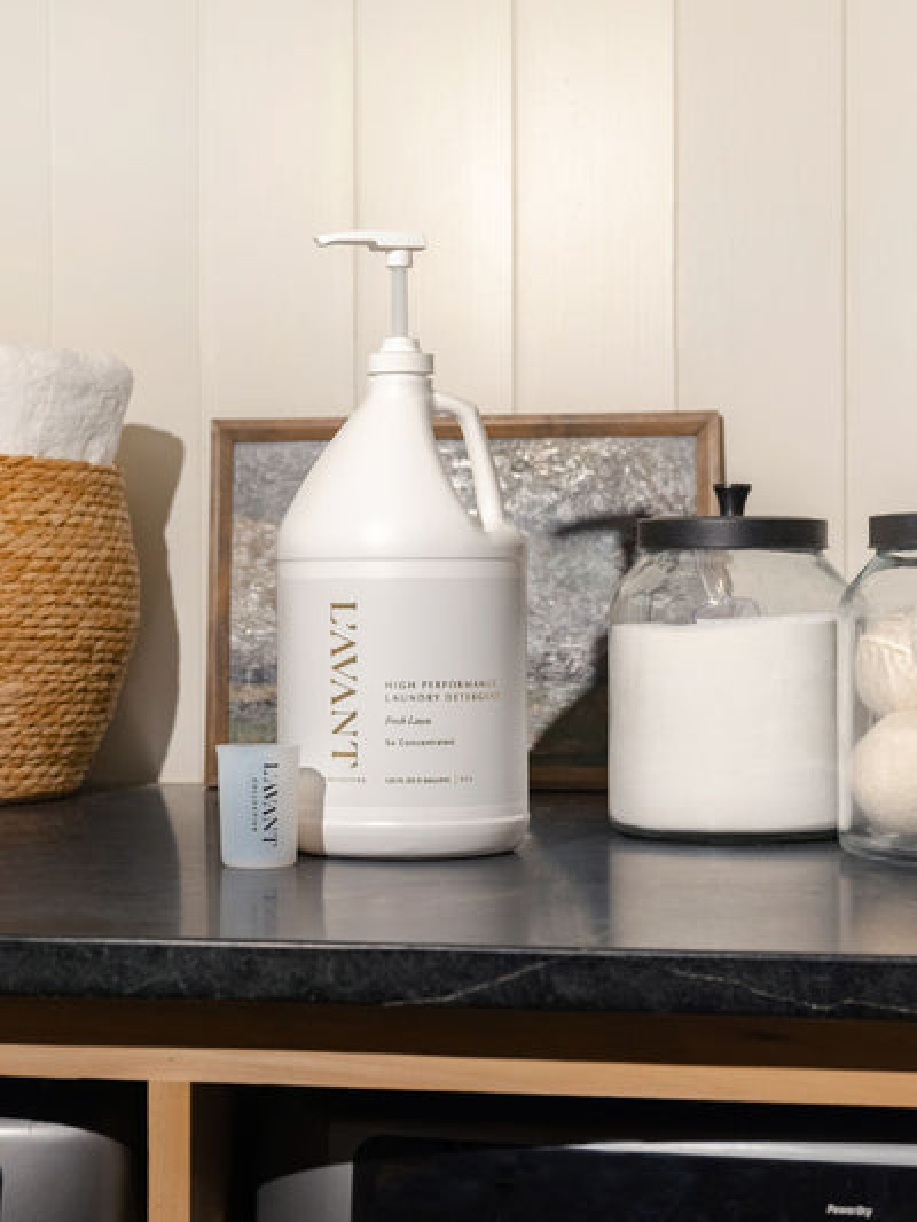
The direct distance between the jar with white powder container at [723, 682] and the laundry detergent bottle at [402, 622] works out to 0.21 metres.
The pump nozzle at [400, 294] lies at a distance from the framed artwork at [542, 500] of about 0.33 metres.
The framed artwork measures 0.37 metres across.
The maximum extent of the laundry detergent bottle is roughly 0.37 metres.
